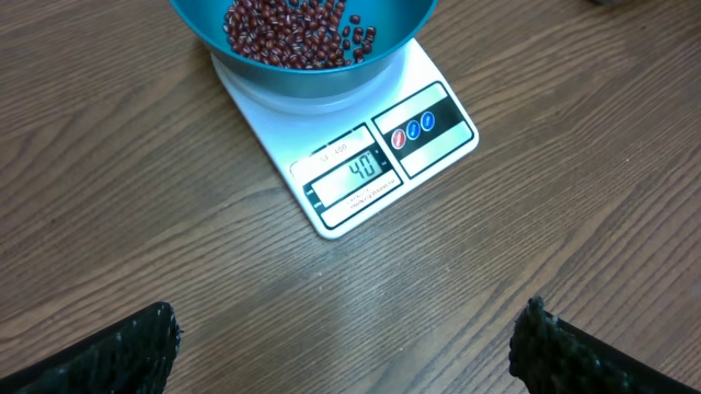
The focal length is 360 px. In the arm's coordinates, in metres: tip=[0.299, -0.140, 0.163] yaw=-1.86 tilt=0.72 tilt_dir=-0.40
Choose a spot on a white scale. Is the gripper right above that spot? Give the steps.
White scale: pixel (358, 143)
Spot straight below the gripper: (328, 302)
Gap right in the image: about 0.019 m
Gap up in the image: about 0.115 m
Image right, in the arm's axes = (cos(yaw), sin(yaw)) = (cos(-1.86), sin(-1.86)) = (-0.285, -0.958)
Image up, in the arm's axes = (-sin(yaw), cos(yaw)) = (0.958, -0.285)
Move = gap right * image right + gap up * image up = 0.019 * (-0.285, -0.958) + 0.115 * (0.958, -0.285) = (0.105, -0.051) m
Goal = tip + move = (0.299, -0.140) + (0.105, -0.051) = (0.404, -0.191) m
Length of the move = sqrt(0.105^2 + (-0.051)^2) = 0.117 m
Lined up (within 0.02 m)? 0.117 >= 0.02, so no
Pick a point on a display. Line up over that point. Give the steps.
Display: pixel (358, 170)
Spot straight below the gripper: (328, 302)
Gap right in the image: about 0.020 m
Gap up in the image: about 0.096 m
Image right, in the arm's axes = (cos(yaw), sin(yaw)) = (cos(-1.86), sin(-1.86)) = (-0.285, -0.958)
Image up, in the arm's axes = (-sin(yaw), cos(yaw)) = (0.958, -0.285)
Move = gap right * image right + gap up * image up = 0.020 * (-0.285, -0.958) + 0.096 * (0.958, -0.285) = (0.086, -0.047) m
Goal = tip + move = (0.299, -0.140) + (0.086, -0.047) = (0.385, -0.187) m
Length of the move = sqrt(0.086^2 + (-0.047)^2) = 0.098 m
Lined up before moving (within 0.02 m)? 0.098 >= 0.02, so no
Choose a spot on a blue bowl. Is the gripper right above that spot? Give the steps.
Blue bowl: pixel (398, 16)
Spot straight below the gripper: (328, 302)
Gap right in the image: about 0.044 m
Gap up in the image: about 0.201 m
Image right, in the arm's axes = (cos(yaw), sin(yaw)) = (cos(-1.86), sin(-1.86)) = (-0.285, -0.958)
Image up, in the arm's axes = (-sin(yaw), cos(yaw)) = (0.958, -0.285)
Move = gap right * image right + gap up * image up = 0.044 * (-0.285, -0.958) + 0.201 * (0.958, -0.285) = (0.180, -0.099) m
Goal = tip + move = (0.299, -0.140) + (0.180, -0.099) = (0.479, -0.239) m
Length of the move = sqrt(0.180^2 + (-0.099)^2) = 0.205 m
Lined up (within 0.02 m)? 0.205 >= 0.02, so no
